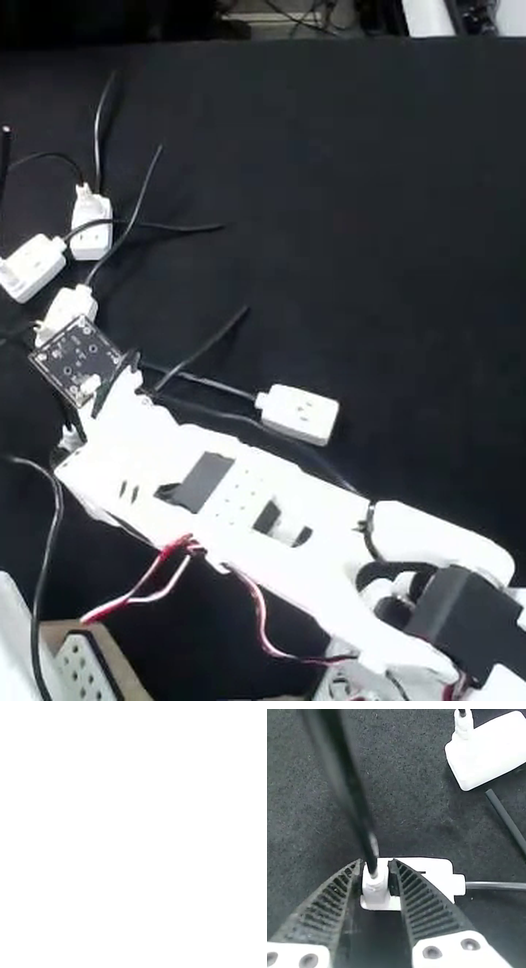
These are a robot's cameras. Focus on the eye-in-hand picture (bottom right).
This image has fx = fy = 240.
Prompt: So how far away from us is the plug near (373, 889) in this picture in mm? No need to be exact.
Response: 118

Prompt: How far does the camera sit from the spot at pixel (371, 782) in mm? No need to be exact.
Response: 173

Prompt: Could you tell me how far apart the spot at pixel (416, 885) and the plug near (373, 889) really are in mm? No need to be exact.
Response: 21

Prompt: the depth at the spot at pixel (330, 802) in mm? No need to be exact.
Response: 174

